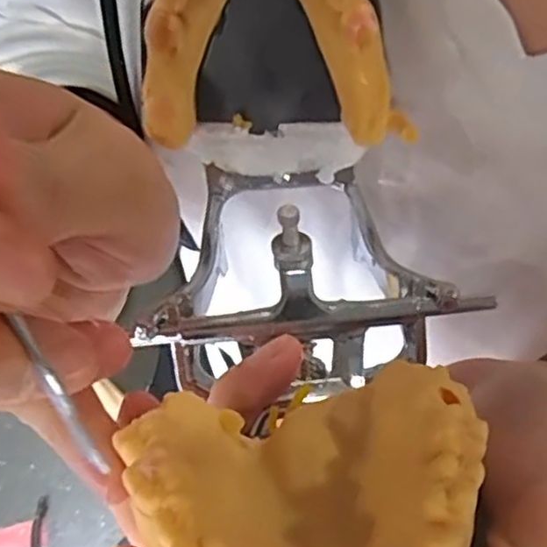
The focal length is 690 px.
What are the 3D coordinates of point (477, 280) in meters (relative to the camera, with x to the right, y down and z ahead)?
(0.070, 0.002, 0.234)

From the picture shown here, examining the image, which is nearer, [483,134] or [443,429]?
[443,429]

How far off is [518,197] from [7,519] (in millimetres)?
542

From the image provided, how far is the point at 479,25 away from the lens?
20.2 cm

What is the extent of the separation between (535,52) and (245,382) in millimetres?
124

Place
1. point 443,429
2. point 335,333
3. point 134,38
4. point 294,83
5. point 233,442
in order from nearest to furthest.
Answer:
point 443,429, point 233,442, point 335,333, point 294,83, point 134,38

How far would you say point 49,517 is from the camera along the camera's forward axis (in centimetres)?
59.4

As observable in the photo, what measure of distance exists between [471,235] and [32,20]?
0.769 feet

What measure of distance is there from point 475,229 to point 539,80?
5.1cm

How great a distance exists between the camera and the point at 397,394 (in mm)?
145

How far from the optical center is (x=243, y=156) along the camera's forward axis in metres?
0.23

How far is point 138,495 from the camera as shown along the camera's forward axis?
124 mm

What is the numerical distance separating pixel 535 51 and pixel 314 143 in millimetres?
73

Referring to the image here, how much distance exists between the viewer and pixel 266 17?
211 mm

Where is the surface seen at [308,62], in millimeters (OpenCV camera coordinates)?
(11, -63, 218)

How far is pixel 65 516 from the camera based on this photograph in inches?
23.46

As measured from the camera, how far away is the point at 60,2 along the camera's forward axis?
312 mm

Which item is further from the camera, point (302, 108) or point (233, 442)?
point (302, 108)

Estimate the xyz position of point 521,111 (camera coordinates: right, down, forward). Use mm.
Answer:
(73, -48, 206)

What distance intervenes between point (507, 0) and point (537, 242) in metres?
0.07

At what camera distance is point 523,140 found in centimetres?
20.8

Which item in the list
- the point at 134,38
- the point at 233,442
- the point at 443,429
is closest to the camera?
the point at 443,429

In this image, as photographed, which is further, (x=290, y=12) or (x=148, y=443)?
(x=290, y=12)
